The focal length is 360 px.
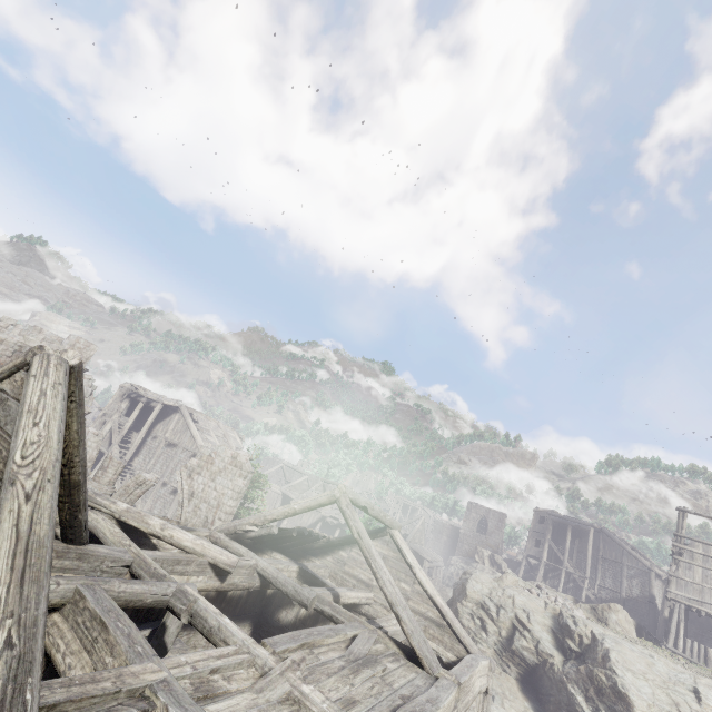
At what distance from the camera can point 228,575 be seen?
10.6 meters

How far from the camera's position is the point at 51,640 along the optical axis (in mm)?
5293

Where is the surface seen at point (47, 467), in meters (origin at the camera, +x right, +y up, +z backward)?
(-3.30, -1.20, -3.81)

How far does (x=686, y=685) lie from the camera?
1510 centimetres

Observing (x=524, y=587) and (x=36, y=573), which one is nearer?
(x=36, y=573)

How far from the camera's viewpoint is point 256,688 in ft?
17.9

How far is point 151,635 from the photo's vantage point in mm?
11102

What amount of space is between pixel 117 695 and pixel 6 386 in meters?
4.18

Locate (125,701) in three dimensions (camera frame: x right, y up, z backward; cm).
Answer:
(-267, -400, -412)

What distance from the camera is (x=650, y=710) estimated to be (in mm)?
14047

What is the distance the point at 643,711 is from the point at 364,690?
15.4m

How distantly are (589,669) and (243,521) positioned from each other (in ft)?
55.4

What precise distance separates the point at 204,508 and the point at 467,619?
16668mm

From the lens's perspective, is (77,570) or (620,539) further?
(620,539)

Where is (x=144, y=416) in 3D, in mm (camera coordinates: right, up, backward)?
(-20259, -5796, -34031)

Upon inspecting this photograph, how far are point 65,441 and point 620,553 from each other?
5140 cm

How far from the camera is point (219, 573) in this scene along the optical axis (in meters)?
10.3

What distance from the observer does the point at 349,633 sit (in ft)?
28.8

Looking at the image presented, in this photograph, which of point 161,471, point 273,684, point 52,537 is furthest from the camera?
point 161,471

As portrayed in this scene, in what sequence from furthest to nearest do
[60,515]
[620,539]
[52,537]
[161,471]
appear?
[620,539], [161,471], [60,515], [52,537]

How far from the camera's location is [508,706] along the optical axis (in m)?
16.8

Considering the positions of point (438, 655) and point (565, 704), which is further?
point (565, 704)

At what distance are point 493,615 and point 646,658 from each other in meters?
6.78
